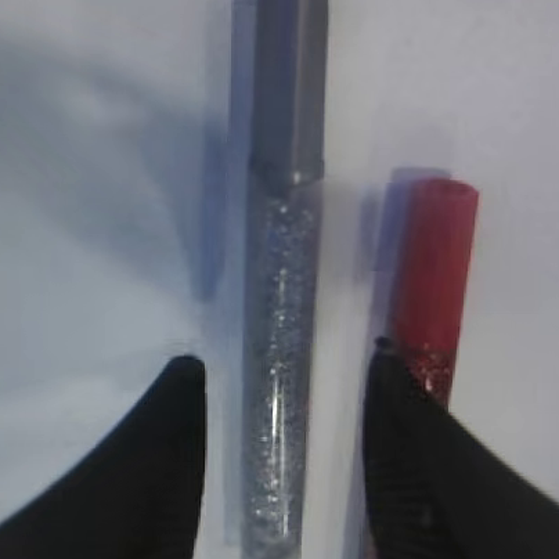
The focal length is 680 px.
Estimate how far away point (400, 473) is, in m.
0.093
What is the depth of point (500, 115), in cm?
13.3
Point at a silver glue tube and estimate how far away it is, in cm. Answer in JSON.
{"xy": [287, 162], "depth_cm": 12.5}
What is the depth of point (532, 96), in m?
0.133
